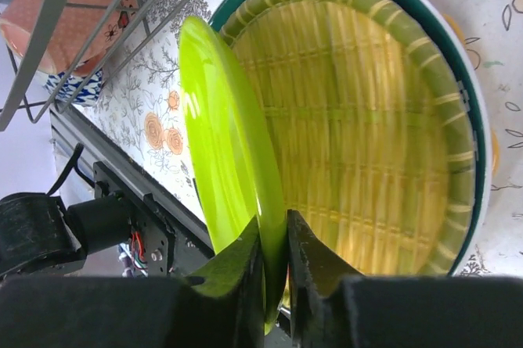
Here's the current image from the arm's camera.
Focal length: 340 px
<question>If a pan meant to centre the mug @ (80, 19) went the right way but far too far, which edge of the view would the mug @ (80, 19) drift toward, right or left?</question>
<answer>right</answer>
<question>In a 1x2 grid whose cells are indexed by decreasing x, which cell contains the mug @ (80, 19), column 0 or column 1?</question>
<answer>column 1</answer>
